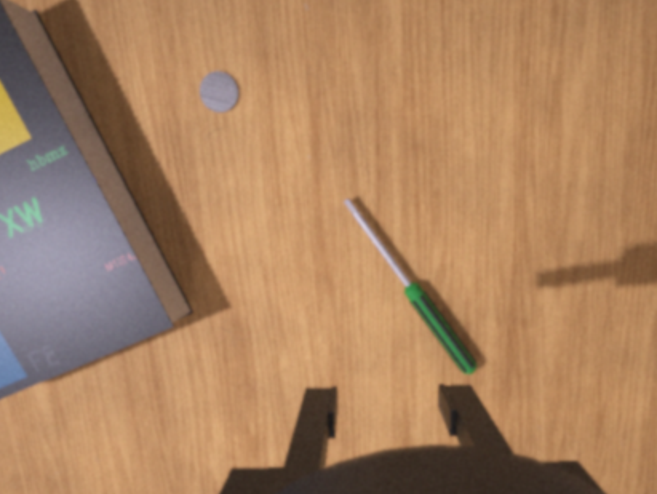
Is the coin near (219,91) out past 400 mm from the camera? Yes or no? -> No.
What's the range from the camera to the screwdriver near (424,306) in mm? -> 289 mm.
Quick one: depth of the book near (35,183) in mm? -> 282 mm.
depth from camera for the point at (520,317)
[mm] -> 295 mm.
Looking at this photo, what's the depth of the point at (200,109) in mm? -> 301 mm.
what is distance of the point at (494,191) to the camera
[mm] -> 288 mm.
